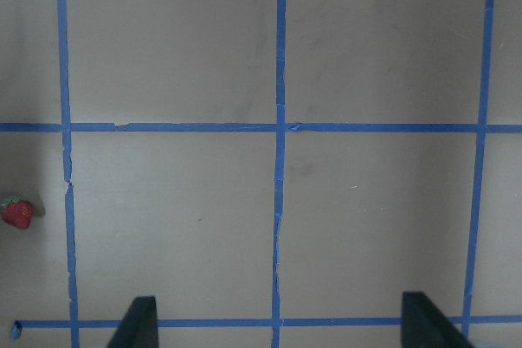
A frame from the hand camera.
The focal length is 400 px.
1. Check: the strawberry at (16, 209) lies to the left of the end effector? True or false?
true
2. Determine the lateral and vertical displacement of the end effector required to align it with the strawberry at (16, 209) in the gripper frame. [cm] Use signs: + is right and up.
(-26.3, -2.6)
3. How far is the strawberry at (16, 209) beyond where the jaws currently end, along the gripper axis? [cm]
27.0
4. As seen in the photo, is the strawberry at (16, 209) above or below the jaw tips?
above
